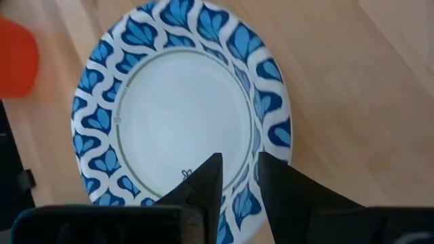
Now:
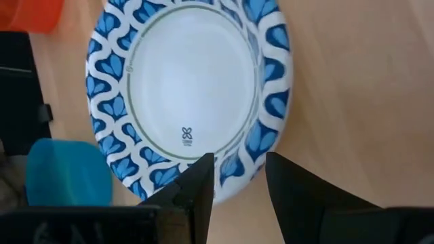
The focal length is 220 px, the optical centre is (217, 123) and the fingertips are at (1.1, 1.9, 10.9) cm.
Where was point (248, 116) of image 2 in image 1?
[249, 149]
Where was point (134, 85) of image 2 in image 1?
[124, 135]
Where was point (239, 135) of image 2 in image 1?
[244, 169]
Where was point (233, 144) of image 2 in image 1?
[239, 178]
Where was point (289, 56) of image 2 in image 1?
[283, 86]
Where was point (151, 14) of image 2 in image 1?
[134, 64]
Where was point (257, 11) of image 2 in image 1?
[244, 49]
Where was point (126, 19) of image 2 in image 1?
[109, 73]
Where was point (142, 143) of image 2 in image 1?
[141, 194]
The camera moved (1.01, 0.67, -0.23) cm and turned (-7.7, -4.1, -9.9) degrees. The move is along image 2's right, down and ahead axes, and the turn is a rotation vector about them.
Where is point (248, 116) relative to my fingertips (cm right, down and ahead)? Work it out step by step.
Match in image 1: (249, 149)
Lens distortion: small
Without the rotation = (249, 149) rotated by (7.7, 4.1, 9.9) degrees = (262, 126)
Parallax in x = 262 - 248 = 14 px
Pixels from centre = 262 - 217 = 45 px
Depth = (focal length × move right - pixels from centre × move ahead) / parallax = (220 × 1.01 - 45 × (-0.23)) / 14 = (222.2 - (-10.35)) / 14 = 232.55 / 14 = 16.6 cm
Right of the camera = (x - centre x) × depth / focal length = (248 - 217) × 16.6 / 220 = 2.3 cm
Down from the camera = (y - centre y) × depth / focal length = (116 - 123) × 16.6 / 220 = -0.5 cm
From the fingertips = (right, down, depth) - fingertips = (2.3, -0.5, 16.6) - (1.1, 1.9, 10.9) = (1.2, -2.4, 5.7) cm
Between the fingers? no
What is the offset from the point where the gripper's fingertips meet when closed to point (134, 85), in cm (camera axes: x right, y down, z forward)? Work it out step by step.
Match in image 1: (124, 135)
Lens distortion: small
Without the rotation = (124, 135) rotated by (7.7, 4.1, 9.9) degrees = (143, 91)
Parallax in x = 143 - 134 = 9 px, too small to triangulate
Depth by eye ≈ 21.2 cm
Right of the camera = (x - centre x) × depth / focal length = (134 - 217) × 21.2 / 220 = -8.0 cm
Down from the camera = (y - centre y) × depth / focal length = (85 - 123) × 21.2 / 220 = -3.7 cm
From the fingertips = (right, down, depth) - fingertips = (-8.0, -3.7, 21.2) - (1.1, 1.9, 10.9) = (-9.1, -5.6, 10.3) cm
Between the fingers? no
